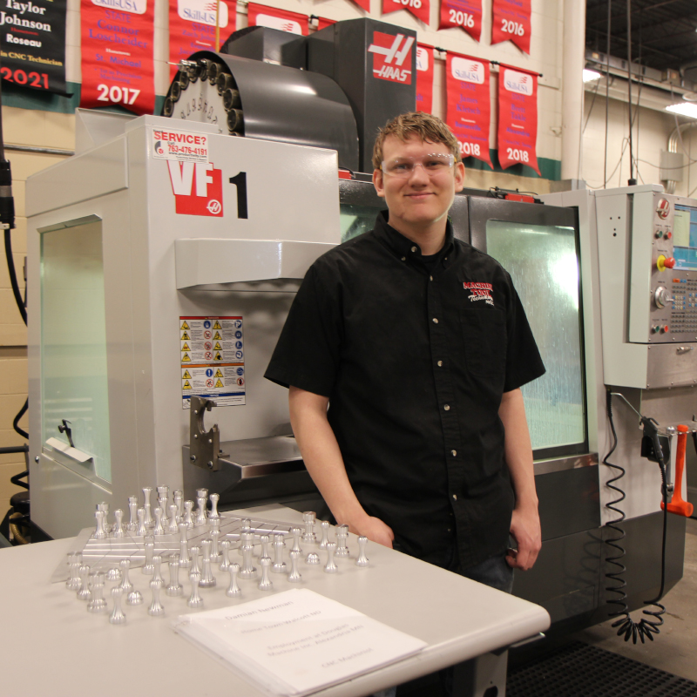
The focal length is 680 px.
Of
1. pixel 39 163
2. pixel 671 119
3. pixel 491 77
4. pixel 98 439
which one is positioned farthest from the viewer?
pixel 671 119

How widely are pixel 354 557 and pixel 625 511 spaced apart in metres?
1.83

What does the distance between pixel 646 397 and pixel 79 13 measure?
9.62 feet

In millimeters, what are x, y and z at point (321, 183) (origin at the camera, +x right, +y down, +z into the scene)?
(-63, -391, 1623)

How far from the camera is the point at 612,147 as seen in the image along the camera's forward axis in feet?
24.8

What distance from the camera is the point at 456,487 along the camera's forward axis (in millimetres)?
1346

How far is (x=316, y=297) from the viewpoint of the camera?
4.36ft

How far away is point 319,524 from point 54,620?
456 mm

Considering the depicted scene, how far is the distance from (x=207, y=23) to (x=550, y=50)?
2.70m

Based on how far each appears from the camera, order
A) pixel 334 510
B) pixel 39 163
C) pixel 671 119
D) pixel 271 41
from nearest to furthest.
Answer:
pixel 334 510 → pixel 271 41 → pixel 39 163 → pixel 671 119

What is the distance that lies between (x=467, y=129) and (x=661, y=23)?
4090 millimetres

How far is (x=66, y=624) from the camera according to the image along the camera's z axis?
843 mm

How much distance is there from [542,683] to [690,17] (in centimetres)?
706

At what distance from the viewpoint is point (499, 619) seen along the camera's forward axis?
0.86 m

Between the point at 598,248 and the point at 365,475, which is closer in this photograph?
the point at 365,475

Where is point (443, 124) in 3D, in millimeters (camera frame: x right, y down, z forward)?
(195, -463, 1412)

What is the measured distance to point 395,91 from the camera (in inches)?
83.0

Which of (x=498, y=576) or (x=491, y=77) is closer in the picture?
(x=498, y=576)

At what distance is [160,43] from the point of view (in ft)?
11.1

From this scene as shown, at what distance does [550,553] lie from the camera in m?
2.30

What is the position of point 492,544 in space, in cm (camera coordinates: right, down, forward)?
(29, 40, 139)

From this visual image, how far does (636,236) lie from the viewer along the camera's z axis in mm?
2416

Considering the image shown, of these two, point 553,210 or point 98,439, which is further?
point 553,210
